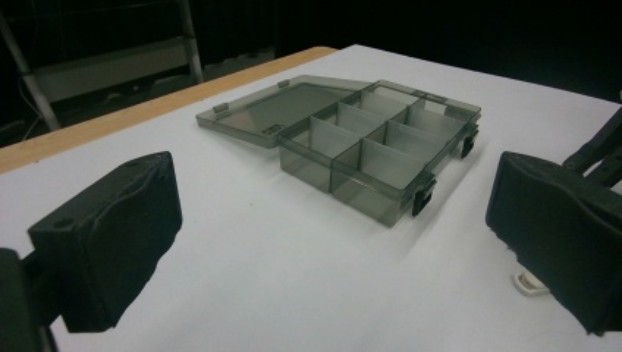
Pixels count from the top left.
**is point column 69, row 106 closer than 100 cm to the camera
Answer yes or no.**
no

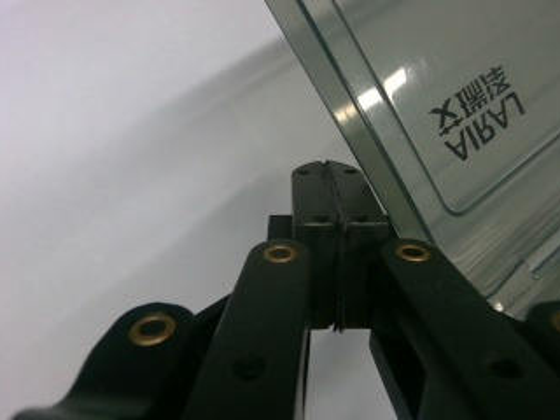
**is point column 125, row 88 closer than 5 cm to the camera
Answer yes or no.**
no

